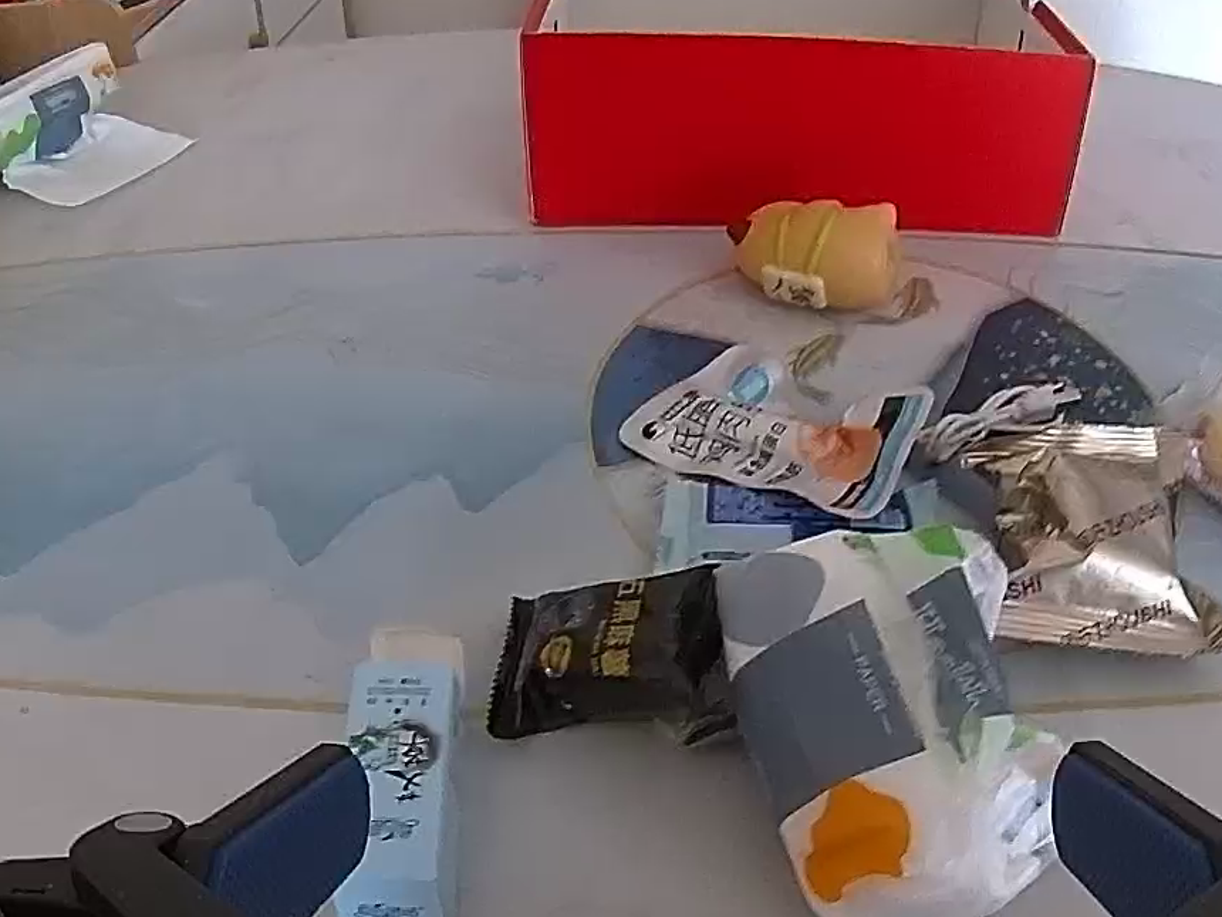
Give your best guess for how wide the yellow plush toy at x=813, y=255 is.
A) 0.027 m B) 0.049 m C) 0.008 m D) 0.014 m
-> B
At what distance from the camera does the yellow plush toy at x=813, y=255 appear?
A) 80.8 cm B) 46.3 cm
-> B
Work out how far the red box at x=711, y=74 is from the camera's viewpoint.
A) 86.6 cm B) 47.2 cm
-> B
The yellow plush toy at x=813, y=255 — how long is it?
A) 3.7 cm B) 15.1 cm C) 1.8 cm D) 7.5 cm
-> D
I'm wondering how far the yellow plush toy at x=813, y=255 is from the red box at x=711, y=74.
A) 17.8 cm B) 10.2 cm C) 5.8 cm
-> B
